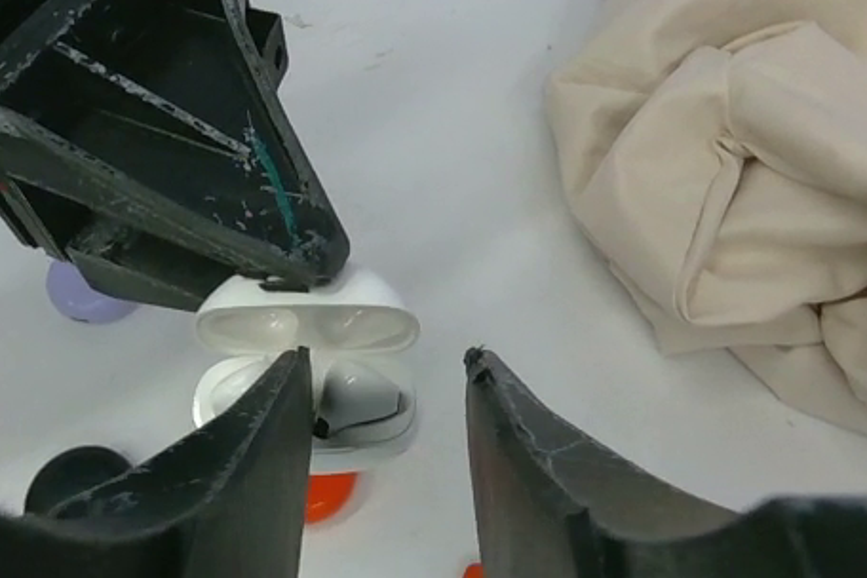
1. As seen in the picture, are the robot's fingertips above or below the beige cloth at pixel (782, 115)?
Below
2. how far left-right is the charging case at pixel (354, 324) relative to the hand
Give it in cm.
Left 0.7 cm
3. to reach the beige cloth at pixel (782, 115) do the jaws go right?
Yep
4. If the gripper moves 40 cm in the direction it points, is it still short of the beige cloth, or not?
Nope
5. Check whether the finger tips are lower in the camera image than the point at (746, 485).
Nope
